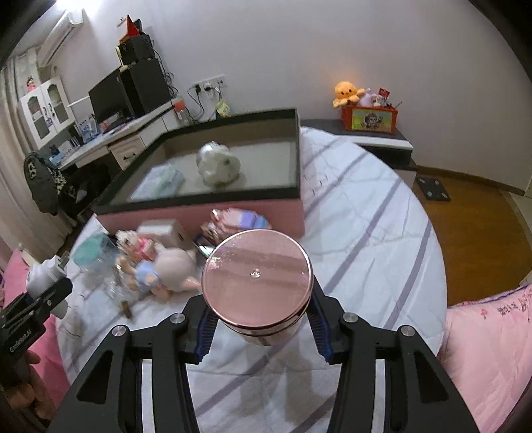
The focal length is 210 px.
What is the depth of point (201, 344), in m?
0.07
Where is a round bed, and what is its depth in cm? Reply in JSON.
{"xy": [381, 213], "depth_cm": 19.3}
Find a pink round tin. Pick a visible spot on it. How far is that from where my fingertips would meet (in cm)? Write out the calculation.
Where the fingertips would meet: at (263, 284), depth ≈ 12.9 cm
Pink round tin: at (257, 280), depth ≈ 7.9 cm
Ahead = object depth - fingertip depth = 7.9 - 12.9 = -5.0 cm
Right of the fingertips ≈ -0.3 cm
Down from the fingertips ≈ -1.6 cm
Straight-line distance = √(ahead² + right² + down²) = √((-5.0)² + (-0.3)² + (-1.6)²) = 5.3 cm
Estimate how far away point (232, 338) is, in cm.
14.1
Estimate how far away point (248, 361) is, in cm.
12.7
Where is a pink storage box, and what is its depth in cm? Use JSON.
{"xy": [191, 215], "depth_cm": 19.4}
